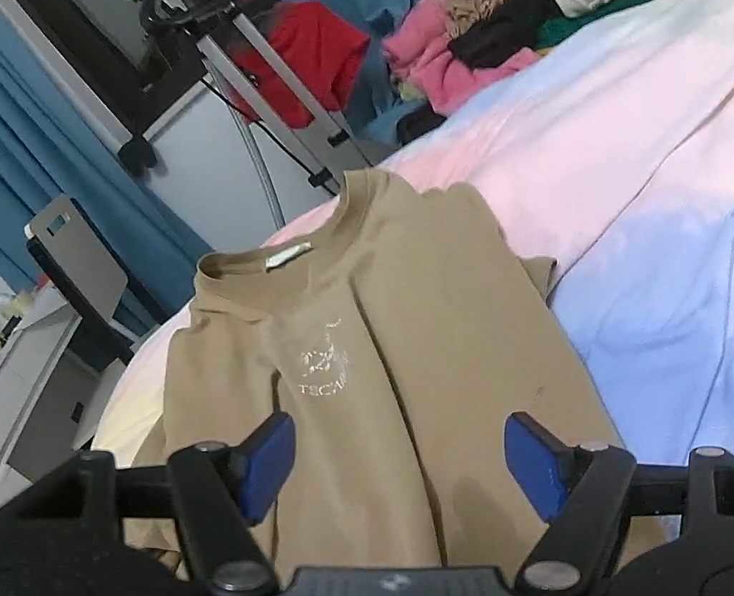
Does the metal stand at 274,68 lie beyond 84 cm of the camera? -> Yes
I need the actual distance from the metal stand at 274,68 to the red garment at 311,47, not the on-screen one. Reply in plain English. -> I get 9.9 cm.
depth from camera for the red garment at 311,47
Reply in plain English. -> It's 112.3 cm away.
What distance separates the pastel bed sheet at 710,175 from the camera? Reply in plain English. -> It's roughly 28.5 cm from the lens.
